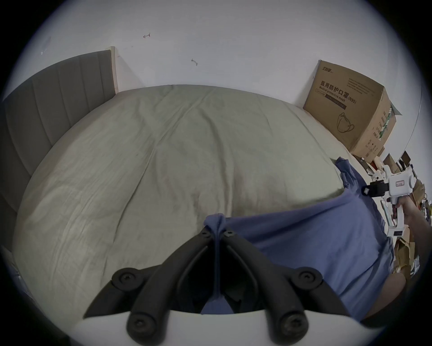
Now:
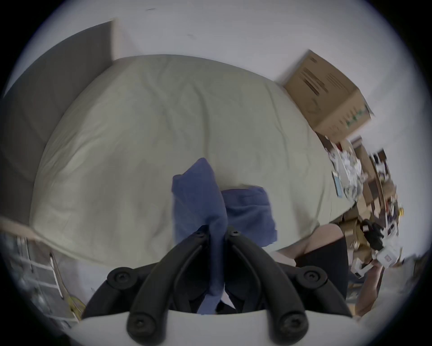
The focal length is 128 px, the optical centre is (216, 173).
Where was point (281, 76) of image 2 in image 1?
[299, 97]
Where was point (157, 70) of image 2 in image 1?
[158, 98]
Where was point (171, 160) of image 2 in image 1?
hidden
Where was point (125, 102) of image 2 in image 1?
[107, 137]
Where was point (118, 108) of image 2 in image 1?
[95, 146]
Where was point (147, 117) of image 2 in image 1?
[132, 160]
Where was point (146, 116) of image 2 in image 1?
[130, 159]
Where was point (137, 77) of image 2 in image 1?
[131, 106]
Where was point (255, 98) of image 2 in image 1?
[287, 124]
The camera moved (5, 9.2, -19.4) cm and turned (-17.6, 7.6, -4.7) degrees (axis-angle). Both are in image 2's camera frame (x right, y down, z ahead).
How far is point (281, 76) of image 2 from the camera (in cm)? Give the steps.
Match in image 1: (299, 97)
Lens distortion: too large to triangulate
Estimated depth ≈ 87.8 cm
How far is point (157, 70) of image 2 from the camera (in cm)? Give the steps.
Match in image 1: (158, 98)
Lens distortion: too large to triangulate
Estimated depth ≈ 49.4 cm
